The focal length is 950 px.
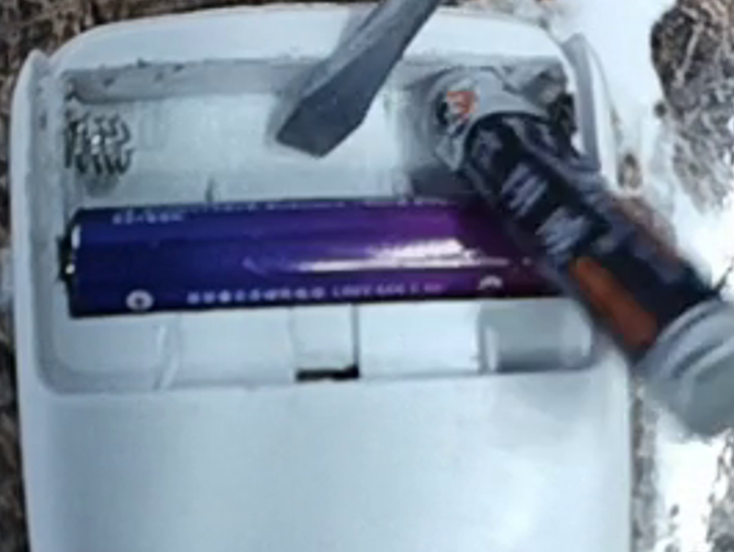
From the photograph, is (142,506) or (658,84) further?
(658,84)

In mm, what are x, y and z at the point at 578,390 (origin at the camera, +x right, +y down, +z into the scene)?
(18, 10, 79)

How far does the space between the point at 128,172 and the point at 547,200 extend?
0.122 ft

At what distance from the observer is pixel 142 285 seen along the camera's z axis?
79mm

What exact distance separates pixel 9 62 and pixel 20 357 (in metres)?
0.039

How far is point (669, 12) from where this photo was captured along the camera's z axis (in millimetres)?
98

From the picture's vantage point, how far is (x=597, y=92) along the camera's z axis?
8.6 cm

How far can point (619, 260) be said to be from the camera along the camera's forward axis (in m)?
0.068

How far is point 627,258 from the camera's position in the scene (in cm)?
6.8

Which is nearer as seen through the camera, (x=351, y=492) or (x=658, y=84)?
(x=351, y=492)

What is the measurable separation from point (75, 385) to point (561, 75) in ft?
0.171

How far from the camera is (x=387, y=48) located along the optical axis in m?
0.082

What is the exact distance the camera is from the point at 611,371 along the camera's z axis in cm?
8.0

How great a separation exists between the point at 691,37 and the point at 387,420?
0.180ft

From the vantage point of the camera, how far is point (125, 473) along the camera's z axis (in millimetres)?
75

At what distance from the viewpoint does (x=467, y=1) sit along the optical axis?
0.323 feet

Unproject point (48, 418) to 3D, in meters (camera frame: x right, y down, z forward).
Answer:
(-0.026, 0.011, 0.075)

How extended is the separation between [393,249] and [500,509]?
24 mm

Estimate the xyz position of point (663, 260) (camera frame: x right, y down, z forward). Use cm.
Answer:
(2.2, -0.1, 6.7)
